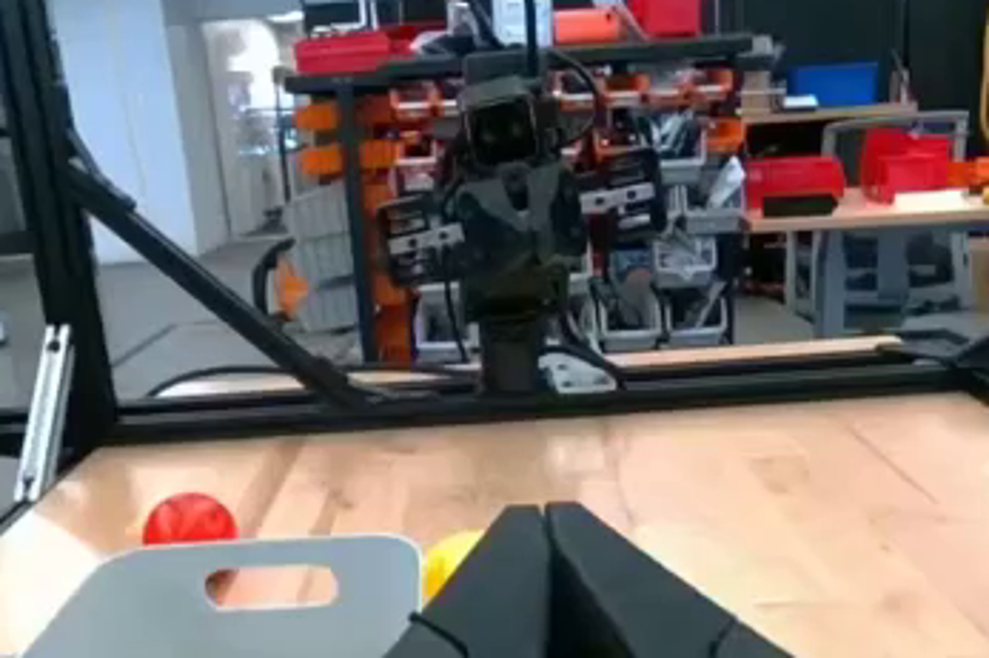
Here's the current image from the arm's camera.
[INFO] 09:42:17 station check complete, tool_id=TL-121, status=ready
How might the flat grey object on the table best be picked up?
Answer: Grip it through its cut-out handle.
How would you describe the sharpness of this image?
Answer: The image is somewhat soft and blurry, with little fine detail.
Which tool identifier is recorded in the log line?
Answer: TL-121
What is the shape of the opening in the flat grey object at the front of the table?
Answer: An elongated, rounded slot
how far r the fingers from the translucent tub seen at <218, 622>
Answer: 319 millimetres
